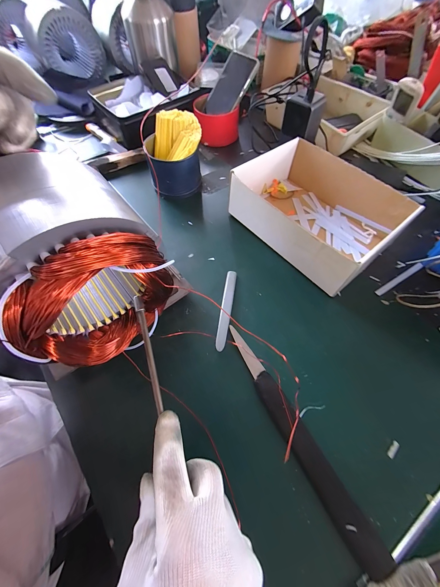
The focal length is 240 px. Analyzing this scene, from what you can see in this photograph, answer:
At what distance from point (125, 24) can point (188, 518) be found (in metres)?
0.878

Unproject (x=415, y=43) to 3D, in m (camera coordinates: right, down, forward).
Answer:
(0.376, -0.481, 0.460)

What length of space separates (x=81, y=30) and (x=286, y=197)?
0.661 metres

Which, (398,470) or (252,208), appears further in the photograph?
(252,208)

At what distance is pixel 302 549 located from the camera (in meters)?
0.232

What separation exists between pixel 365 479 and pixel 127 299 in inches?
12.77

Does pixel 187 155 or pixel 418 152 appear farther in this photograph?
pixel 418 152

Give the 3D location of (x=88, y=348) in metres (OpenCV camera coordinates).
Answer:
(-0.132, 0.055, 0.239)

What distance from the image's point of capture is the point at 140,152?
51.0 centimetres

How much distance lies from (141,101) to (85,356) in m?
0.608

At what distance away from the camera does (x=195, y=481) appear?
0.567 ft

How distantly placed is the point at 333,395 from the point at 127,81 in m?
0.758

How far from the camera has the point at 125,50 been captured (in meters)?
0.642

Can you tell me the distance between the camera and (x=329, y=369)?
12.24 inches

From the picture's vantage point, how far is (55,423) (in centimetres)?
33.9

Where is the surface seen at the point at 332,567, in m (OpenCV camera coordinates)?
(0.105, 0.257, 0.224)

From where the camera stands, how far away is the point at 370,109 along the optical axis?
21.66 inches

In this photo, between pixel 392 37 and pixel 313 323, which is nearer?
pixel 313 323

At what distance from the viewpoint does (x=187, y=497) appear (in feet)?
0.502

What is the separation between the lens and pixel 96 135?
0.555 metres

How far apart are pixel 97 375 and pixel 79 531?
21.7 cm

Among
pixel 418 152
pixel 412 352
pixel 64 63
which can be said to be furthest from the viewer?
pixel 64 63

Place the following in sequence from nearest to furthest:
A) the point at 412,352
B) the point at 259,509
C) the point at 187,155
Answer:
1. the point at 259,509
2. the point at 412,352
3. the point at 187,155
